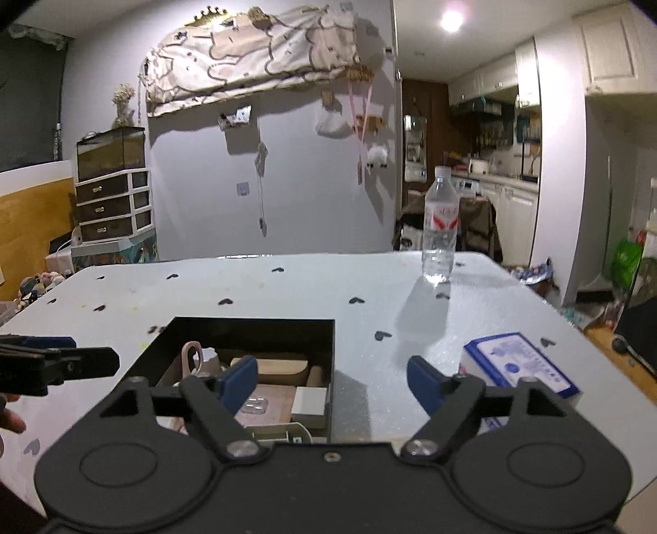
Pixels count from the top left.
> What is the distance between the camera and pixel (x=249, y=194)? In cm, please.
about 125.1 centimeters
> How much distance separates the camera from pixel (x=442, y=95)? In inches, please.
about 111.2 inches
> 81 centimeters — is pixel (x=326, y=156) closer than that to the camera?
no
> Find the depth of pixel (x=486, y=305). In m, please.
about 0.487 meters
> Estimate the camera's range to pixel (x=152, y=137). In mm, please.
about 1109 millimeters
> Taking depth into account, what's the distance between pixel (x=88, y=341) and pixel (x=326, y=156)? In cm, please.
about 109.3 centimeters
